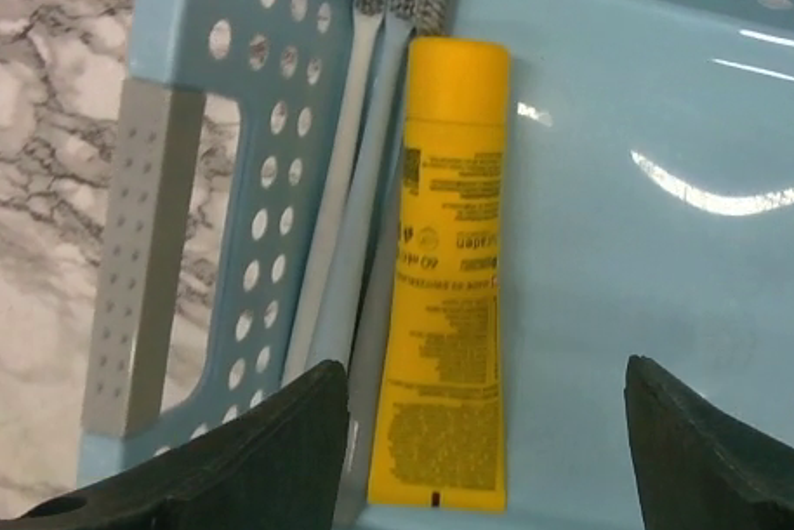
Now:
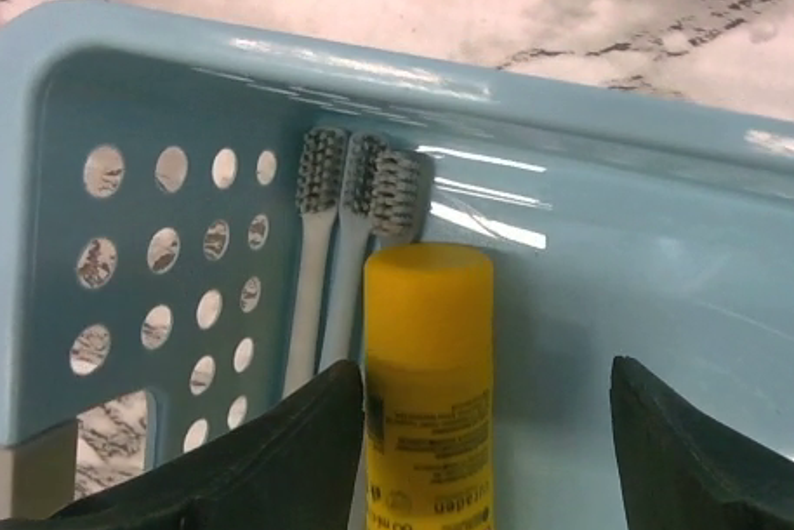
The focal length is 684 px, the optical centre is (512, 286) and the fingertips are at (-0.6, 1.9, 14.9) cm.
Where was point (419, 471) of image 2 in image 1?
[446, 209]
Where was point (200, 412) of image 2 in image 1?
[274, 153]
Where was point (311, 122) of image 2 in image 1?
out of view
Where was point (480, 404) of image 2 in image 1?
[496, 161]
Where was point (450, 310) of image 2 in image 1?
[477, 72]
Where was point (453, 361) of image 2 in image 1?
[477, 118]
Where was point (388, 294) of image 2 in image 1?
[429, 57]
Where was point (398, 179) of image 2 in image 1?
out of view
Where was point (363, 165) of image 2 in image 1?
out of view
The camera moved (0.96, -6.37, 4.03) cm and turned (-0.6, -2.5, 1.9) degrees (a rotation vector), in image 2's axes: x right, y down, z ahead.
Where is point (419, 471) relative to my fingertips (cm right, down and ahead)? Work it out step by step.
Match in image 1: (446, 209)
Lens distortion: small
With the camera's turn undone = (446, 209) rotated by (0.6, 2.5, -1.9) degrees = (473, 204)
Parallax in y = 204 − 471 = -267 px
Pixels from centre = 204 − 286 = -82 px
Depth = (focal length × move down − pixels from centre × move ahead) ÷ parallax = (684 × (-6.37) − (-82) × 4.03) ÷ (-267) = (-4357.08 − (-330.46)) ÷ (-267) = -4026.62 ÷ (-267) = 15.1 cm
Right of the camera = (x − centre x) × depth ÷ focal length = (419 − 512) × 15.1 ÷ 684 = -2.1 cm
Down from the camera = (y − centre y) × depth ÷ focal length = (471 − 286) × 15.1 ÷ 684 = 4.1 cm
Offset = (right, down, depth) − fingertips = (-2.1, 4.1, 15.1) − (-0.6, 1.9, 14.9) = (-1.5, 2.2, 0.2) cm
Between the fingers? maybe
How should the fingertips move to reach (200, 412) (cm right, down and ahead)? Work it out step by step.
Match in image 1: (274, 153)
Lens distortion: small
With the camera's turn undone = (274, 153) rotated by (0.6, 2.5, -1.9) degrees = (302, 155)
Parallax in y = 155 − 412 = -257 px
Pixels from centre = 155 − 286 = -131 px
Depth = (focal length × move down − pixels from centre × move ahead) ÷ parallax = (684 × (-6.37) − (-131) × 4.03) ÷ (-257) = (-4357.08 − (-527.93)) ÷ (-257) = -3829.15 ÷ (-257) = 14.9 cm
Right of the camera = (x − centre x) × depth ÷ focal length = (200 − 512) × 14.9 ÷ 684 = -6.8 cm
Down from the camera = (y − centre y) × depth ÷ focal length = (412 − 286) × 14.9 ÷ 684 = 2.7 cm
Offset = (right, down, depth) − fingertips = (-6.8, 2.7, 14.9) − (-0.6, 1.9, 14.9) = (-6.2, 0.8, 0.0) cm
Between the fingers? no
